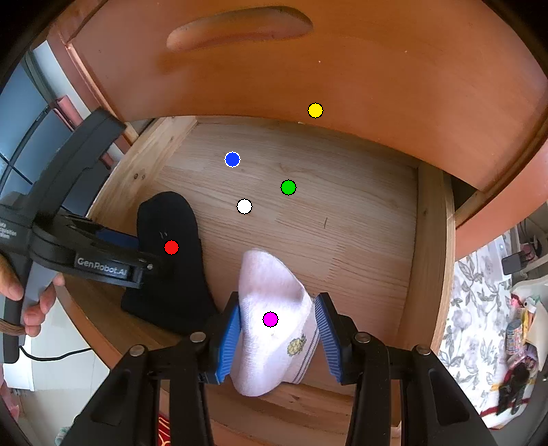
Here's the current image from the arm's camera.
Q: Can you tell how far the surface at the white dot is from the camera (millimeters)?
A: about 225 millimetres
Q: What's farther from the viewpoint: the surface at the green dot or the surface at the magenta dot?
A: the surface at the green dot
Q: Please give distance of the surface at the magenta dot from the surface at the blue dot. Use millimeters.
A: about 208 millimetres
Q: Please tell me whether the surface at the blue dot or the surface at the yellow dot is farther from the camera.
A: the surface at the blue dot
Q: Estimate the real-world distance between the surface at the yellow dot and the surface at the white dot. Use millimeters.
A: about 136 millimetres
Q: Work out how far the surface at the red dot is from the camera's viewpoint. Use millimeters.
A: about 206 millimetres
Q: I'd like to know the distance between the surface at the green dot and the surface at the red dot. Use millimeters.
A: about 145 millimetres
